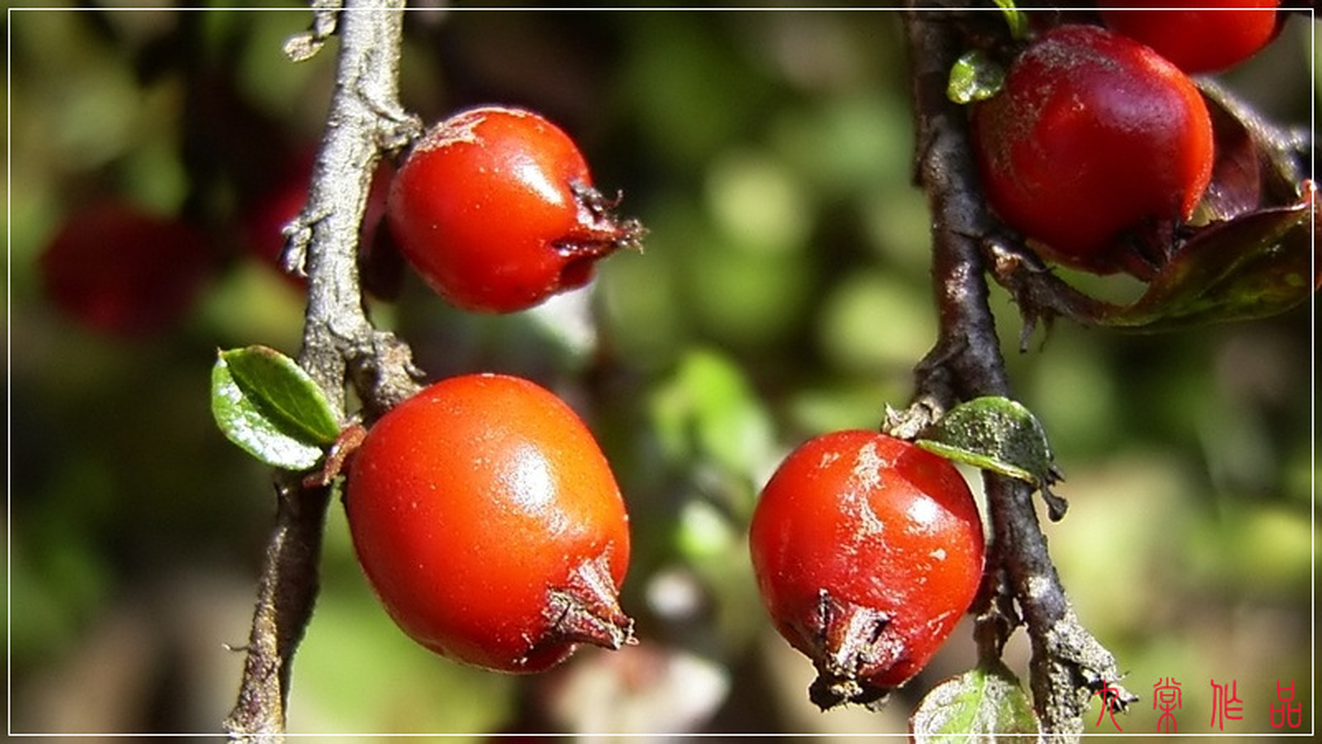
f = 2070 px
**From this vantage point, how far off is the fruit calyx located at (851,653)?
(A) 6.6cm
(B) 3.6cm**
(A) 6.6cm

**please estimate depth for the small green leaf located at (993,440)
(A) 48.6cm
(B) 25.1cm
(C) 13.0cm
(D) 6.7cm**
(D) 6.7cm

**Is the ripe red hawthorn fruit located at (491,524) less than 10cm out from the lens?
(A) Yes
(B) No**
(A) Yes

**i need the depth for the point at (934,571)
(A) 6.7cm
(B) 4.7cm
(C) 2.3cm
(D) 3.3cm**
(A) 6.7cm

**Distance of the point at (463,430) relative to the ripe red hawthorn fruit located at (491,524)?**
0.3cm

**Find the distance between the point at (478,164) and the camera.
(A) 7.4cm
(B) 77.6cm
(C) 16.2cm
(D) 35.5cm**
(A) 7.4cm

